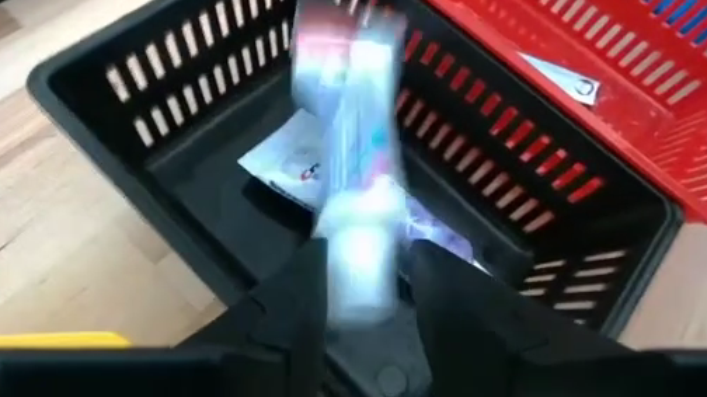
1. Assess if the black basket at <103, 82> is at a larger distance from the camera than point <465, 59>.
No
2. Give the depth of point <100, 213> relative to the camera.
Its depth is about 15.4cm.
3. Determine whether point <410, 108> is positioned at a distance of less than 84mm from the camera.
No
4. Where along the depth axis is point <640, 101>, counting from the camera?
Roughly 22.1cm.
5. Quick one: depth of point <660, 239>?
Around 13.0cm.
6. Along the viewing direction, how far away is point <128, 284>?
Looks like 14.7cm.
